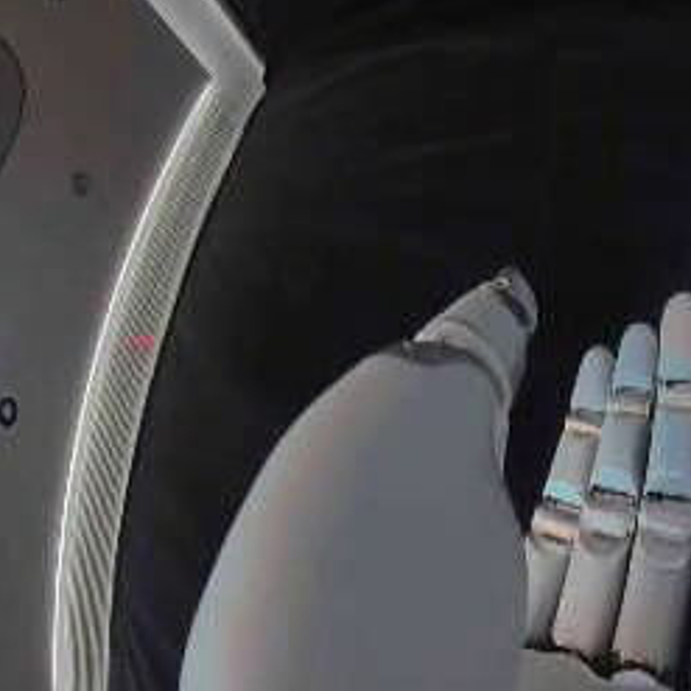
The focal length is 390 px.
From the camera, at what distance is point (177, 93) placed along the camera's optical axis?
4.375 feet

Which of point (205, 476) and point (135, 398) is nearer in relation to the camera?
point (205, 476)

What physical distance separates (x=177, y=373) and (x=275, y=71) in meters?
1.149

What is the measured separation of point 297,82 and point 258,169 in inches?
15.45

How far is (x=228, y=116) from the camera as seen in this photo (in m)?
1.457

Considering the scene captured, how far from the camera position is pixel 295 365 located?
31.63 inches

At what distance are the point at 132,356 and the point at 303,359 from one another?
717 millimetres

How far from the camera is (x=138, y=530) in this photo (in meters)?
0.960

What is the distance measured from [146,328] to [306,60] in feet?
3.357

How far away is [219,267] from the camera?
1.134m

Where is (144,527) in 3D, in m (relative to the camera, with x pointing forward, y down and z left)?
(0.944, 0.358, 0.573)

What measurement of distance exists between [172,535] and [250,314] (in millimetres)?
462

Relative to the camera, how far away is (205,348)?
101.5 centimetres

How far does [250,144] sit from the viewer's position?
1.394 meters

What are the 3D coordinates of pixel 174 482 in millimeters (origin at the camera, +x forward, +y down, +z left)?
(906, 251, 441)

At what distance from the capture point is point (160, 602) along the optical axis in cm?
81.2

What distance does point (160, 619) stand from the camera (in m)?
0.795

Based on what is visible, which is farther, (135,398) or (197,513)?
(135,398)

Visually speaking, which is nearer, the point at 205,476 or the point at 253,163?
the point at 205,476

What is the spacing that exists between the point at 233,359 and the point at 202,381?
12.2 cm

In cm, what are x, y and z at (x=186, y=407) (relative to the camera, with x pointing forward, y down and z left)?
(97.9, 11.3, 42.4)
